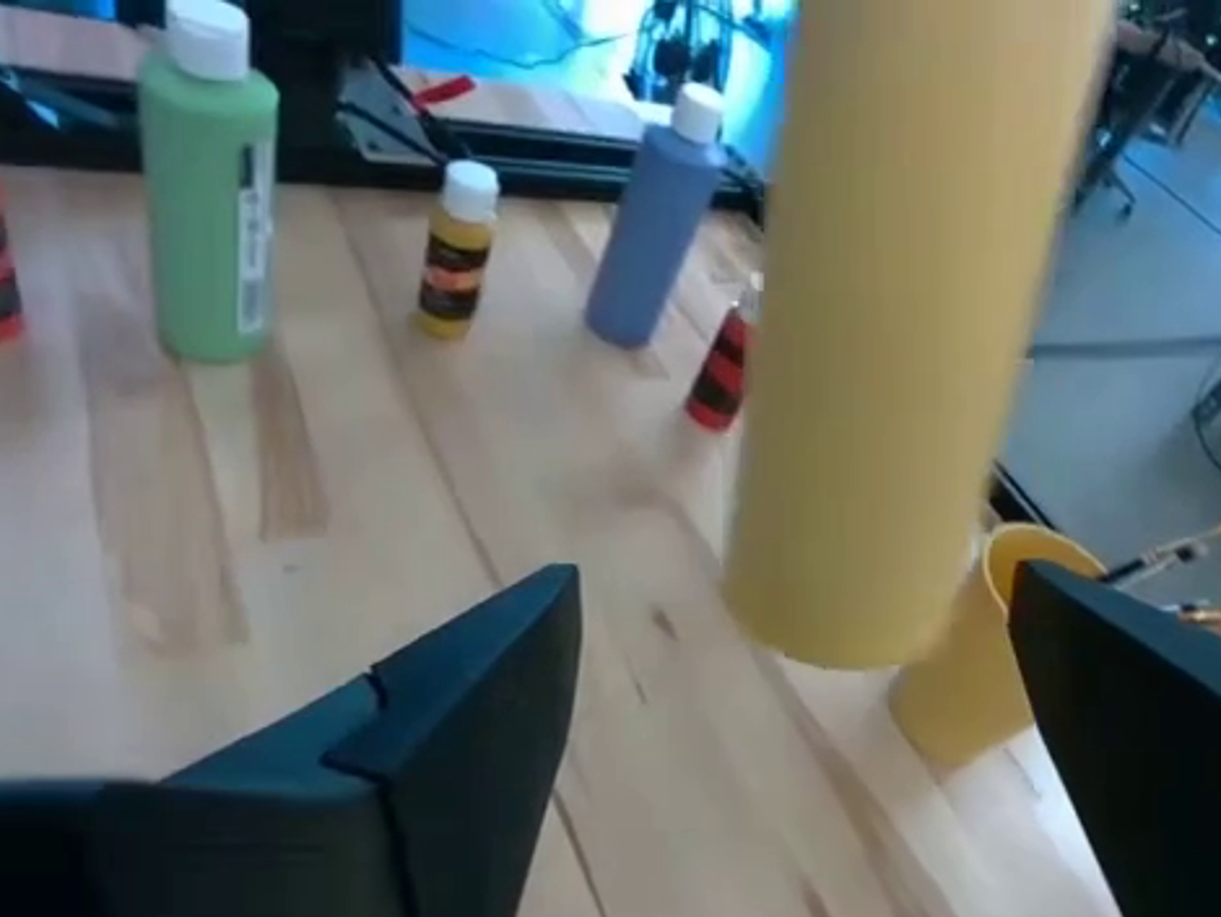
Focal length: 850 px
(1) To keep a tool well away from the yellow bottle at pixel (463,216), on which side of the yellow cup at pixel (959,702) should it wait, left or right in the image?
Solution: right
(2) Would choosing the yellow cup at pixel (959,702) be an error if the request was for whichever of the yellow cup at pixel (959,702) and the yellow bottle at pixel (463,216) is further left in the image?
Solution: yes
